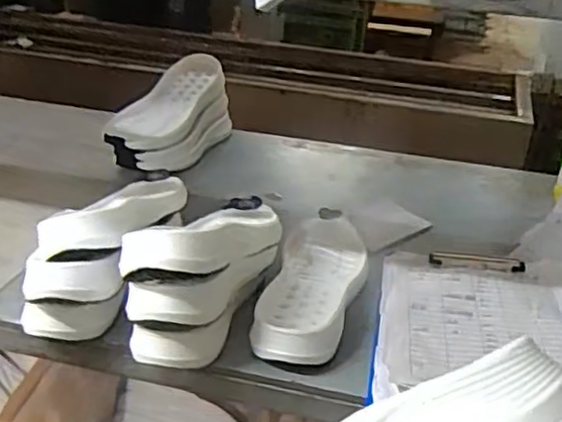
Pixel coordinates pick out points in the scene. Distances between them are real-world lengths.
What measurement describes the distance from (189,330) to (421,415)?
374 mm

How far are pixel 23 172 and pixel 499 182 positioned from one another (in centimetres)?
76.6

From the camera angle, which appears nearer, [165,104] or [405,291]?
[405,291]

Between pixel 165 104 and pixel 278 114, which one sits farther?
pixel 278 114

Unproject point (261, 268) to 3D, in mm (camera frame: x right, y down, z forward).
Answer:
(-21, 62, 722)

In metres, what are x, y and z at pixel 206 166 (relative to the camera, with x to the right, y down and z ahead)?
(-0.126, -0.076, 1.122)

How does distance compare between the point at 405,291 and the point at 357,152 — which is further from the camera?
the point at 357,152

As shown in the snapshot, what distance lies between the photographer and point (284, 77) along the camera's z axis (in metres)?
2.252

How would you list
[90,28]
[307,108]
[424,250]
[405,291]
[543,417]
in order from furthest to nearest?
[90,28], [307,108], [424,250], [405,291], [543,417]

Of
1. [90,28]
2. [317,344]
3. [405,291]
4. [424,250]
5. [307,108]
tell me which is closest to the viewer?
[317,344]

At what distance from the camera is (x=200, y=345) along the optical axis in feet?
2.029

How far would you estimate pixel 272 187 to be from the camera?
1.040 meters

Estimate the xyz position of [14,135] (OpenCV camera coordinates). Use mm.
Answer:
(-474, -134, 1200)

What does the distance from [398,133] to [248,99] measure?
459 mm

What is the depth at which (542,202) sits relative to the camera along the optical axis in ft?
3.261

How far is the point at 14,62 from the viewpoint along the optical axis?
7.628 ft

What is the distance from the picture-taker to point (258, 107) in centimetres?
196.9

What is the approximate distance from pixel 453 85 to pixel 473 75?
3.14 inches

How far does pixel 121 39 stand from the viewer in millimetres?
2526

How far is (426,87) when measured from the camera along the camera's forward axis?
2.140m

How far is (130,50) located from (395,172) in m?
1.621

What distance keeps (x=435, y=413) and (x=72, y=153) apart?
0.959 metres

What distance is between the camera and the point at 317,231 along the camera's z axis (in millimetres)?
847
